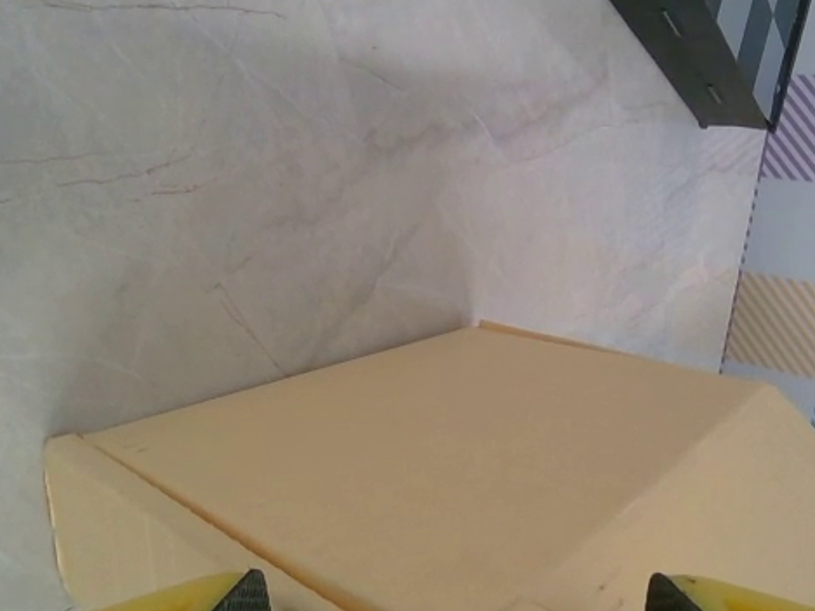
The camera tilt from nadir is 52 deg.
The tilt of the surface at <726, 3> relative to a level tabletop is 0 deg.
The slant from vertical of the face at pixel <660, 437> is 2 deg.
